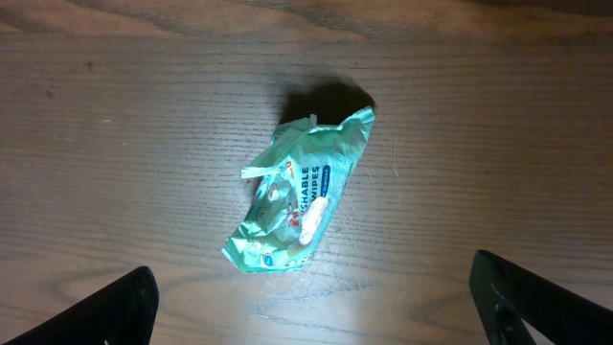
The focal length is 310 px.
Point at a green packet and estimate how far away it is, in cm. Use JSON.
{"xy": [305, 164], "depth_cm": 15.5}
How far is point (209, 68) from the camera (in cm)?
18.2
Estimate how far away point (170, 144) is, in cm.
20.7
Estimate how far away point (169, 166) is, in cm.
21.5
